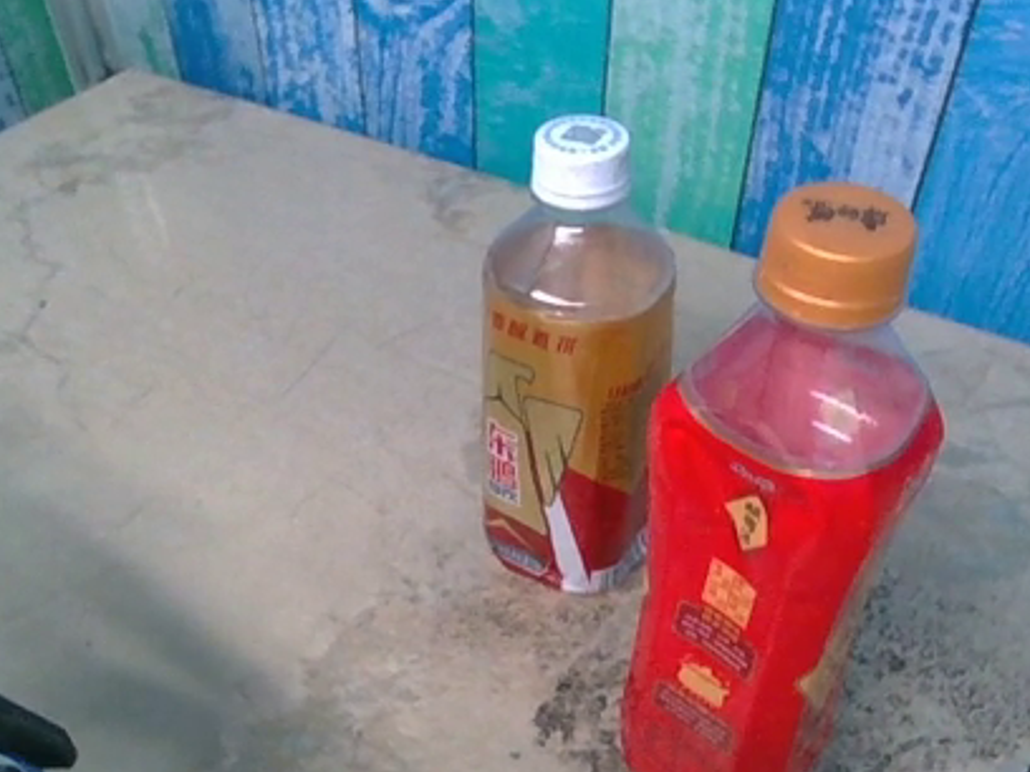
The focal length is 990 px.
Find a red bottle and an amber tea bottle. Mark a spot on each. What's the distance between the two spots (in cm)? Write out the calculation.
Red bottle: at (776, 536), depth: about 23.4 cm
Amber tea bottle: at (574, 384), depth: about 32.8 cm
Difference in the image plane: about 6.1 cm
Depth difference = 32.8 - 23.4 = 9.4 cm
Straight-line distance = sqrt(difference in the image plane^2 + depth difference^2) = sqrt(6.1^2 + 9.4^2) = 11.2 cm
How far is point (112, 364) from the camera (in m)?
0.522
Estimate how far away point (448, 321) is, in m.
0.539
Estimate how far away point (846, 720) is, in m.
0.365
